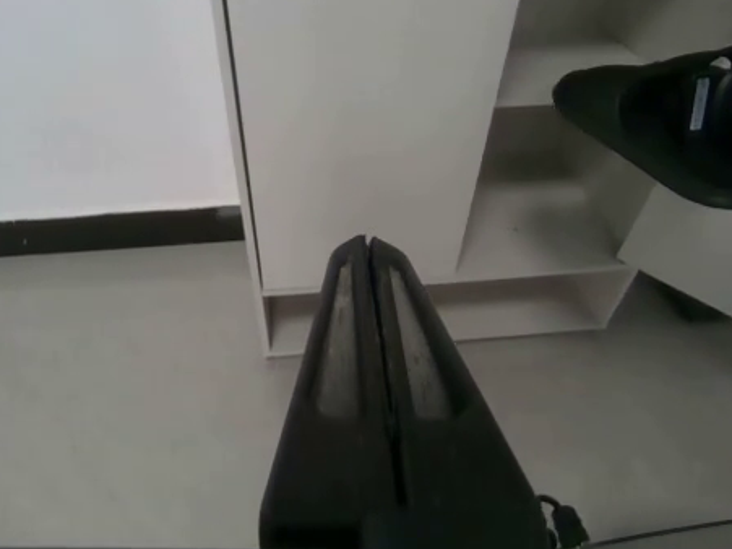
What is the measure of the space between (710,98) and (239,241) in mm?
587

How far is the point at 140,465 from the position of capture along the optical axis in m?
0.55

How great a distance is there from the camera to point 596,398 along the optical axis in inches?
25.58

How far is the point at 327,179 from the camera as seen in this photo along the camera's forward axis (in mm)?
473

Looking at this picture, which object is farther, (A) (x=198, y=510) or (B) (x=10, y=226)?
(B) (x=10, y=226)

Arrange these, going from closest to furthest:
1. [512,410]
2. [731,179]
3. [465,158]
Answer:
[731,179] → [465,158] → [512,410]

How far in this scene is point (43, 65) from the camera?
57.4 cm

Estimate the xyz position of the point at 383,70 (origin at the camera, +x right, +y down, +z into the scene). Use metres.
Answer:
(0.013, -0.158, 0.413)

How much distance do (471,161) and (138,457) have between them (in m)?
0.46

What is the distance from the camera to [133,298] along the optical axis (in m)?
0.69

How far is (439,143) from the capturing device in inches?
18.56

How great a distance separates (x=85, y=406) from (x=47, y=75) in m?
0.39

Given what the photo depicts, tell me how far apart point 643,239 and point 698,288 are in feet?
0.25

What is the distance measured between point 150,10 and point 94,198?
0.26 metres

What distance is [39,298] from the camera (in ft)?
2.23

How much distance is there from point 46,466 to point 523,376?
55.5cm

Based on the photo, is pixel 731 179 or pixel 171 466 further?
pixel 171 466

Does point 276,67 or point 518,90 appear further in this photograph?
point 518,90

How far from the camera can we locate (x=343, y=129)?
442mm

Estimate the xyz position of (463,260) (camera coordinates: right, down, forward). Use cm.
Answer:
(10.9, -1.6, 61.5)

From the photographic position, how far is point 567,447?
60.3 cm

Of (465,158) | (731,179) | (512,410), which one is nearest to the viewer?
(731,179)

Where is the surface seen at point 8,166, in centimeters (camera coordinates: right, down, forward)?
(-45.9, -13.9, 64.1)
